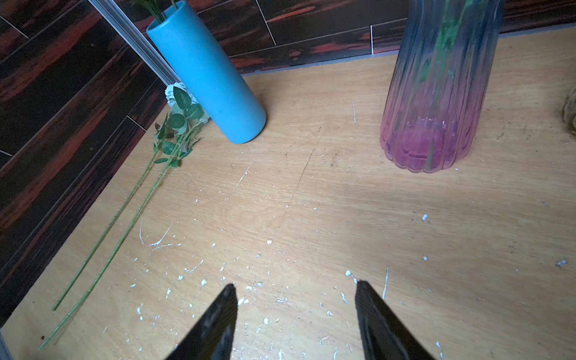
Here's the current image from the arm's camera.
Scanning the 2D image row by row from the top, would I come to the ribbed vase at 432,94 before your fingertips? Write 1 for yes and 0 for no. 1
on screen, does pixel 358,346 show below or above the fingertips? below
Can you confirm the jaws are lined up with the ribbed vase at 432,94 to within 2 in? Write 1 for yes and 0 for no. 0
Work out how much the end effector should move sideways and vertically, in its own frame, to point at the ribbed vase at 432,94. right: 5.3 in and up: 2.7 in
